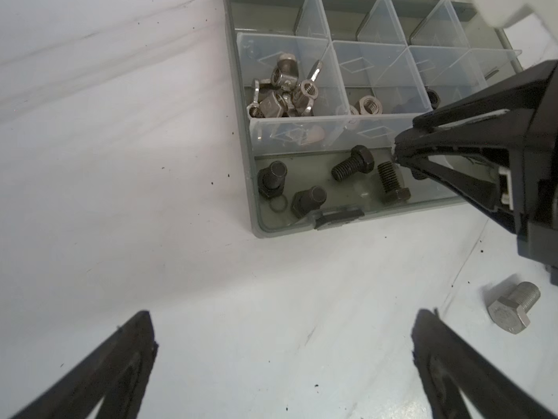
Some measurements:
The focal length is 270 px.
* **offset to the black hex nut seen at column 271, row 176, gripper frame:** 1 cm left, 0 cm up and 11 cm forward
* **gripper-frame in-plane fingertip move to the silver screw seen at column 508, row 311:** 18 cm right and 10 cm down
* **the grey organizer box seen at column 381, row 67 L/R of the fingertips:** Right
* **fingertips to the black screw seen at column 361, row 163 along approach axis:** 14 cm
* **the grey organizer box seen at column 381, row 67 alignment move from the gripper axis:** 9 cm right and 6 cm up
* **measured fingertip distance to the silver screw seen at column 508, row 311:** 23 cm
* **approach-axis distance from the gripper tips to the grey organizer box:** 20 cm
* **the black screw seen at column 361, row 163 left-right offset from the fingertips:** 7 cm right
